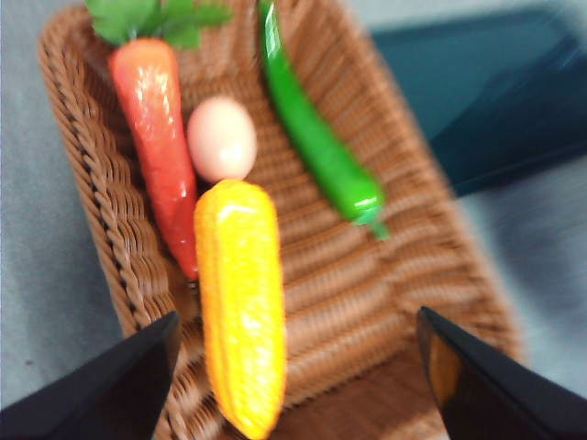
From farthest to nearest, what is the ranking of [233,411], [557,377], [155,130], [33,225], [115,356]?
[557,377] → [33,225] → [155,130] → [233,411] → [115,356]

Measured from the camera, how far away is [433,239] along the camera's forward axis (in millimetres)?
262

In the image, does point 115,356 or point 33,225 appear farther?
point 33,225

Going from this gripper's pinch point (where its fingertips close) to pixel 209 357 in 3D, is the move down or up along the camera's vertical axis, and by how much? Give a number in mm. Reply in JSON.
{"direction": "down", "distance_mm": 42}

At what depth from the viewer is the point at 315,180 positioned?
11.41 inches

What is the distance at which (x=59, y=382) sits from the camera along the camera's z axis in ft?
0.27

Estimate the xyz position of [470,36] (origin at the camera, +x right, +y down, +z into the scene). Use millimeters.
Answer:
(159, -173, 392)

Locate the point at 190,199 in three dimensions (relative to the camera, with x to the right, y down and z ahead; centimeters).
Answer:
(-6.6, -1.3, 25.0)

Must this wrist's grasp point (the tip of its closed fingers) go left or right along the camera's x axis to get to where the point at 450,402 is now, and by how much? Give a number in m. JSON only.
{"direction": "right", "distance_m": 0.035}

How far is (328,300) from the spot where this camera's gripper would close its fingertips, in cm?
15.5

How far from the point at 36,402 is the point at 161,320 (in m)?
0.04

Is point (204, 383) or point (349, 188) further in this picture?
point (349, 188)

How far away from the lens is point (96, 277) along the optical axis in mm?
261

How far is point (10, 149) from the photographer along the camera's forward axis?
0.27 metres

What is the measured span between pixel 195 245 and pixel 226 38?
0.15m

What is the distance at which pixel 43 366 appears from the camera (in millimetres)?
240

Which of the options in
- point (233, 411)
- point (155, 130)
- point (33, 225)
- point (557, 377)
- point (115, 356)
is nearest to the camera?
point (115, 356)

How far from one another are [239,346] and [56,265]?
5.23 inches

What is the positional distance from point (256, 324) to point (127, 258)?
0.07m

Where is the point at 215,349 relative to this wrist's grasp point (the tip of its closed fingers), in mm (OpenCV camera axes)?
(-45, 37, 93)

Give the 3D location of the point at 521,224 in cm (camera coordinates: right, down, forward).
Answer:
(17.7, 0.3, 33.5)

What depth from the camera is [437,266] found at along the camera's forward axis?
263 mm

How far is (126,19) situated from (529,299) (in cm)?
33.6

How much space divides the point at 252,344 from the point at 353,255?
4.09 inches

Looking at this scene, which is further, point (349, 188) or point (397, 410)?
point (349, 188)

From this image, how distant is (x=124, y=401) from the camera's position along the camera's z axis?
0.09 metres

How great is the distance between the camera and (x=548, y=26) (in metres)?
0.42
